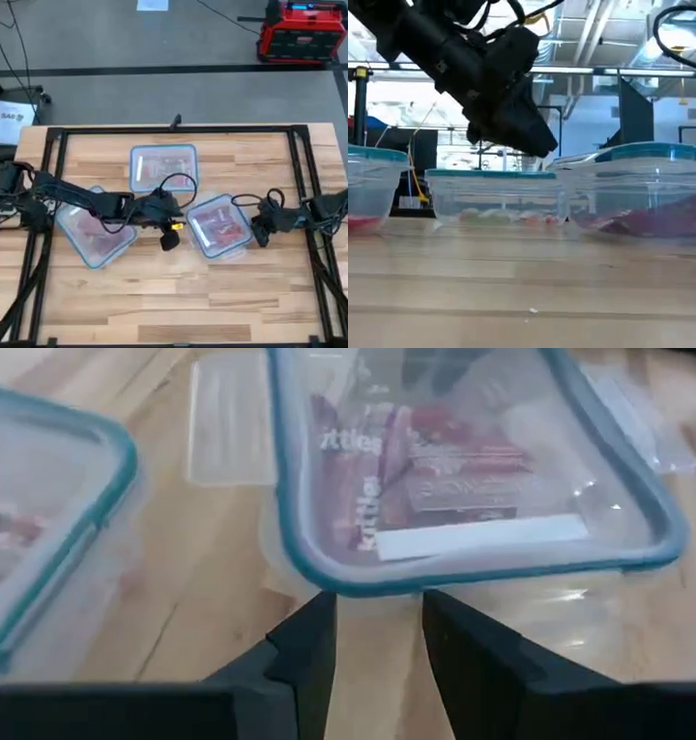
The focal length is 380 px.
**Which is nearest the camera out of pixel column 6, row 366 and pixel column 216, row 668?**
pixel column 216, row 668

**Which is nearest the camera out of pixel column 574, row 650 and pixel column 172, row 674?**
pixel column 172, row 674

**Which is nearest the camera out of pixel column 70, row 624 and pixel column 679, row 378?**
pixel column 70, row 624

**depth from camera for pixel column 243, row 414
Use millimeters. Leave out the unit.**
271

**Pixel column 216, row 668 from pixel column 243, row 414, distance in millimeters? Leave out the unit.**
179

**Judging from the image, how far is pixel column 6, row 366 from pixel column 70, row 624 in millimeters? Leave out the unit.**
219

